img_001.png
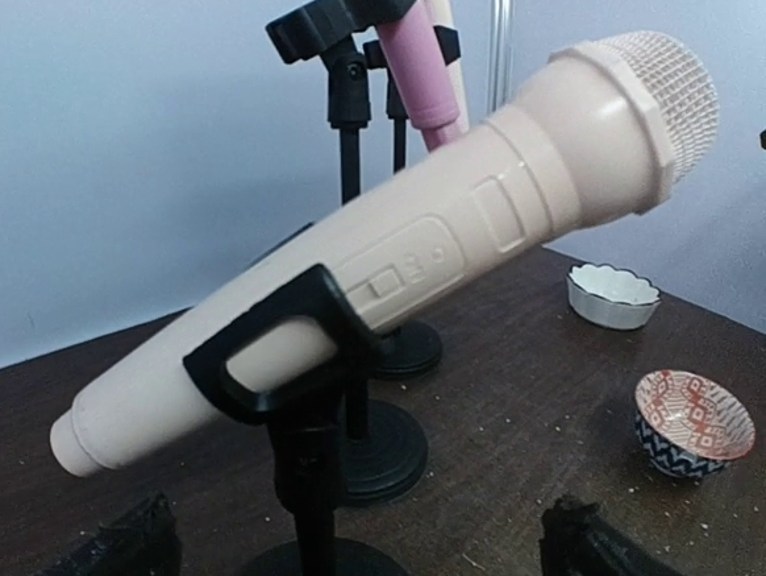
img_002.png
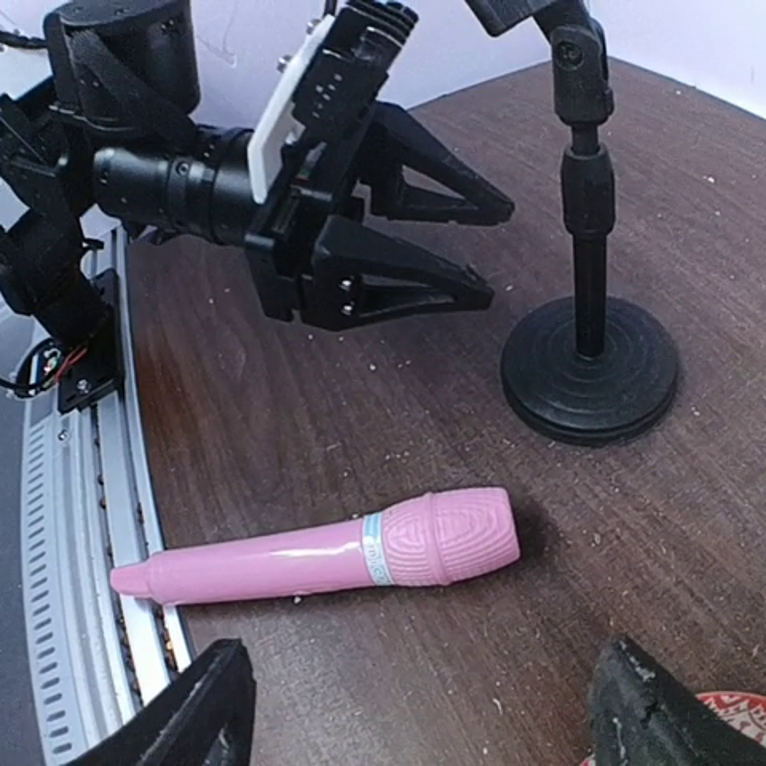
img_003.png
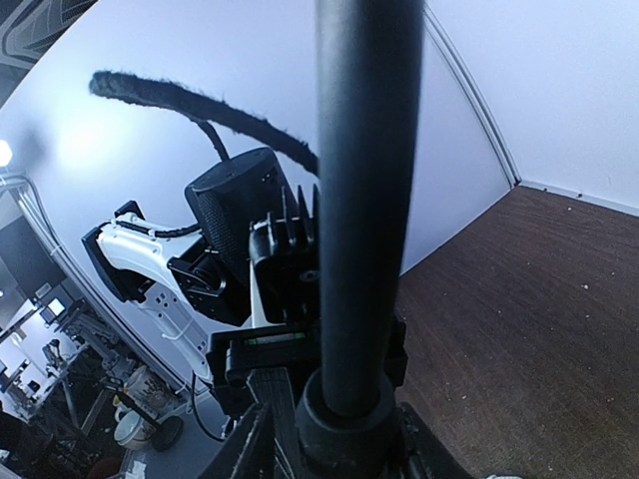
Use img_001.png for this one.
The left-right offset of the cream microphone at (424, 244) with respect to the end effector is 1.3 cm to the right.
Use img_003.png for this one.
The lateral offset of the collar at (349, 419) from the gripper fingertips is 0.4 cm to the right.
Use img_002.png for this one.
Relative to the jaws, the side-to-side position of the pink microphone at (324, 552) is 4.3 cm to the left.
